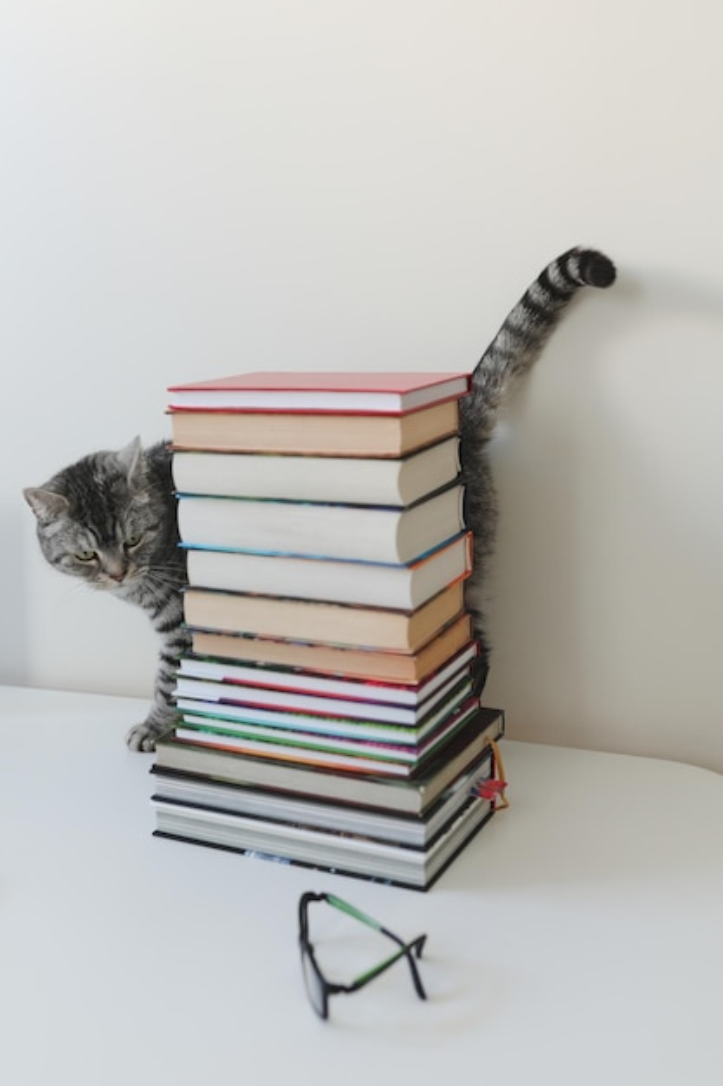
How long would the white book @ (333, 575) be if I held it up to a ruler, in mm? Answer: 196 mm
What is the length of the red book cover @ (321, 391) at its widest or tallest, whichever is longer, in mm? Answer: 210 mm
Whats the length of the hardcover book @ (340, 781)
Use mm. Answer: 251 mm
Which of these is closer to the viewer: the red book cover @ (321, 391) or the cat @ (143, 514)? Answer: The red book cover
